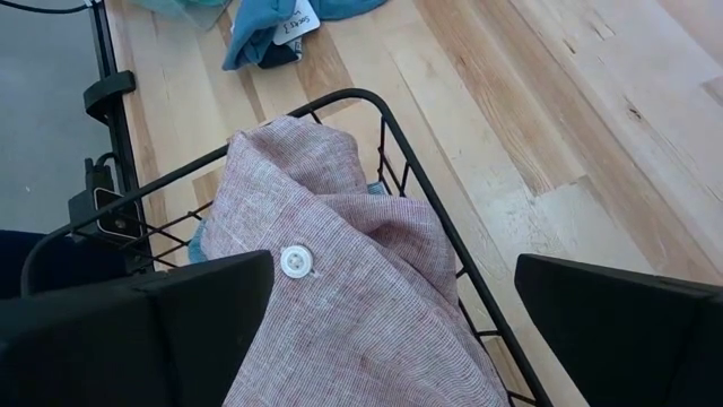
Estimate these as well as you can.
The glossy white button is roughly 13 mm across.
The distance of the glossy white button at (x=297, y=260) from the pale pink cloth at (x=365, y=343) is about 43 mm.
